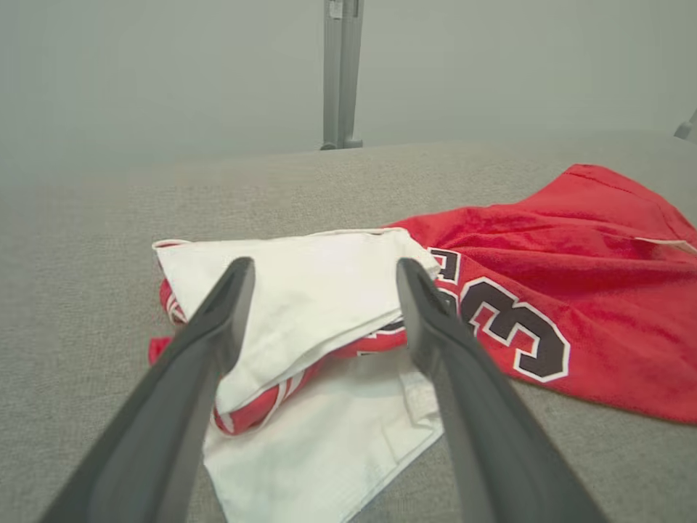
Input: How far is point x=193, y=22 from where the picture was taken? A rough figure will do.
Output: Around 54 centimetres
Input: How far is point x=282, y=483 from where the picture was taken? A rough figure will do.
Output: Around 17 centimetres
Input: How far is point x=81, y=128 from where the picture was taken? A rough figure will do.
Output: Around 58 centimetres
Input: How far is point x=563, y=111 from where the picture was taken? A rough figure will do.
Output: Around 87 centimetres
